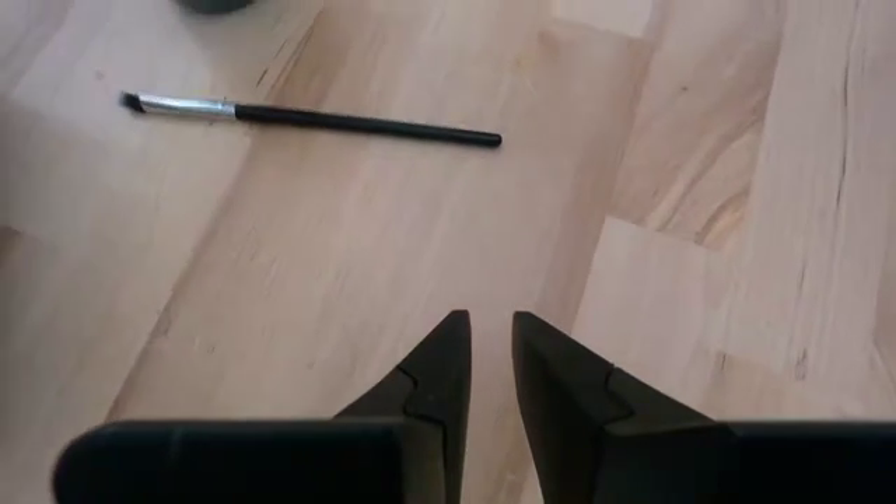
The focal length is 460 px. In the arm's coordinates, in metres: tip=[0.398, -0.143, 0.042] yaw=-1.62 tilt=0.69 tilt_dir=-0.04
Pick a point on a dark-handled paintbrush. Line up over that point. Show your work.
Dark-handled paintbrush: at (210, 109)
Spot straight below the gripper: (483, 359)
Offset right in the picture: about -0.109 m
Offset up in the picture: about 0.099 m
Picture right, in the arm's axes = (cos(yaw), sin(yaw)) = (cos(-1.62), sin(-1.62)) = (-0.049, -0.999)
Picture up, in the arm's axes = (-sin(yaw), cos(yaw)) = (0.999, -0.049)
Move = offset right * picture right + offset up * picture up = -0.109 * (-0.049, -0.999) + 0.099 * (0.999, -0.049) = (0.104, 0.104) m
Target = tip + move = (0.398, -0.143) + (0.104, 0.104) = (0.502, -0.039) m
Distance to move = sqrt(0.104^2 + 0.104^2) = 0.147 m
Lined up before moving (within 0.02 m)? 0.147 >= 0.02, so no
